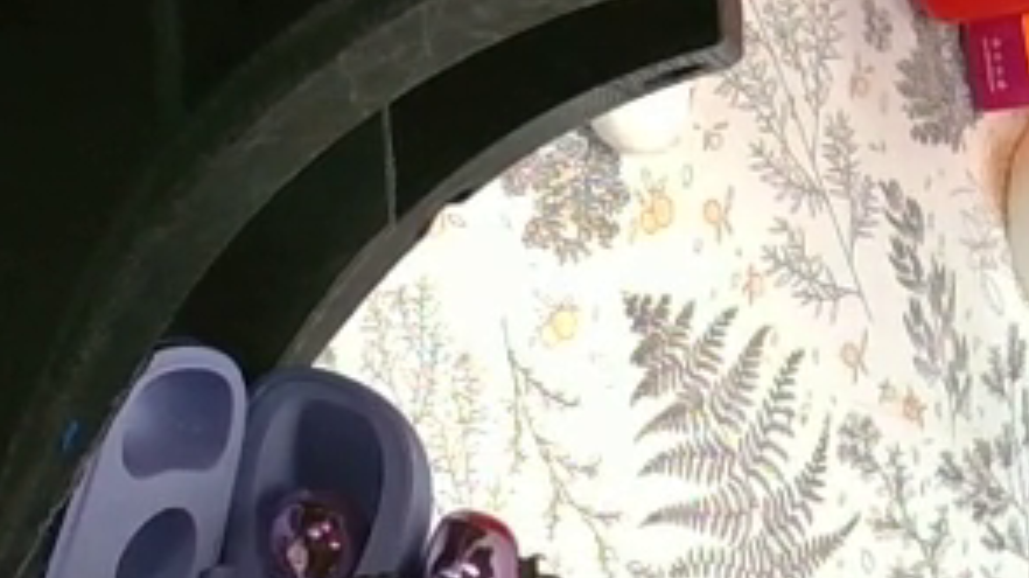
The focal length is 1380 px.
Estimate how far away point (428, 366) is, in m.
0.45
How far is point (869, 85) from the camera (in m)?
0.55
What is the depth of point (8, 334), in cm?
13.0
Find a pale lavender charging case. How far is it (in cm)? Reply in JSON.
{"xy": [159, 576], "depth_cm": 15.6}
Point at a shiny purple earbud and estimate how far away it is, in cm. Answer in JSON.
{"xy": [313, 541], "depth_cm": 15.9}
